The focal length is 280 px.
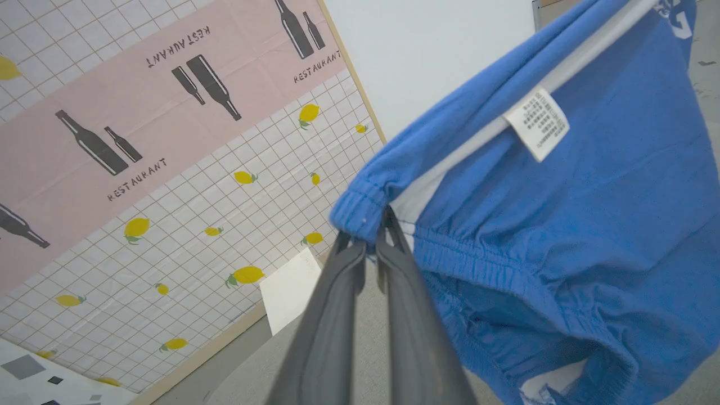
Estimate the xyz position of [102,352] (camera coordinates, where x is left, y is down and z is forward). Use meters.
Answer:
(0.812, 0.510, 0.818)

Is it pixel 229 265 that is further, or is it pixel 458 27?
pixel 458 27

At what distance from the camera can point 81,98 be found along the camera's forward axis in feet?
1.978

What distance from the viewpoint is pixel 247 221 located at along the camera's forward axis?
0.901 meters

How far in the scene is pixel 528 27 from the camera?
143.5 centimetres

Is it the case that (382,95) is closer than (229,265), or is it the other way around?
(229,265)

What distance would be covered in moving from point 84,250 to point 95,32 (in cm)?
55.3

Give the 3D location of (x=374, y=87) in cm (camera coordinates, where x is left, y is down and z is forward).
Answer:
(-6.9, -44.1, 115.1)

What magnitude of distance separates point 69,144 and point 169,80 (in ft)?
0.909

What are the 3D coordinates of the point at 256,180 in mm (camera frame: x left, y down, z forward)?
(323, -36, 869)

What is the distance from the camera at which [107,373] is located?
33.40 inches

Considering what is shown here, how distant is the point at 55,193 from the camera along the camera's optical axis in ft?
2.091

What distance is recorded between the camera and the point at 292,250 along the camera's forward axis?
40.22 inches

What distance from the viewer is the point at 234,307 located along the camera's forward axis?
0.991 m

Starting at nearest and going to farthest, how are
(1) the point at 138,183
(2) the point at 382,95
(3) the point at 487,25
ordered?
(1) the point at 138,183, (2) the point at 382,95, (3) the point at 487,25

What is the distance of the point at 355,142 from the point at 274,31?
417 millimetres

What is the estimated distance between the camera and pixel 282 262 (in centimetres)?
102.0

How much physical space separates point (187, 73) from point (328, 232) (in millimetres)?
678

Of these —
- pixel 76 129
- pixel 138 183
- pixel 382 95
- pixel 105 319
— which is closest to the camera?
pixel 76 129

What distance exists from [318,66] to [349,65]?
107mm

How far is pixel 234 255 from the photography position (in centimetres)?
91.9

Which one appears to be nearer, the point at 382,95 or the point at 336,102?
the point at 336,102

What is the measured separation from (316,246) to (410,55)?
0.895 meters
